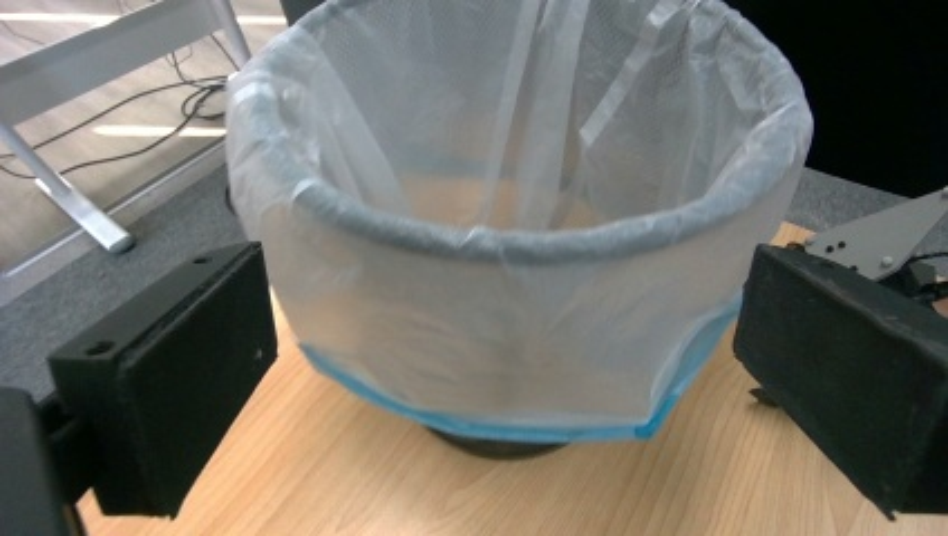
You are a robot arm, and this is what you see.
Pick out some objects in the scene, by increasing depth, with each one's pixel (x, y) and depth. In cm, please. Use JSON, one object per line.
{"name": "trash bin with plastic liner", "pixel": [481, 219], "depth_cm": 39.7}
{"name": "grey metal frame", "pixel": [52, 77], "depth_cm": 139.4}
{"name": "black cable", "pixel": [193, 106], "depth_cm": 187.1}

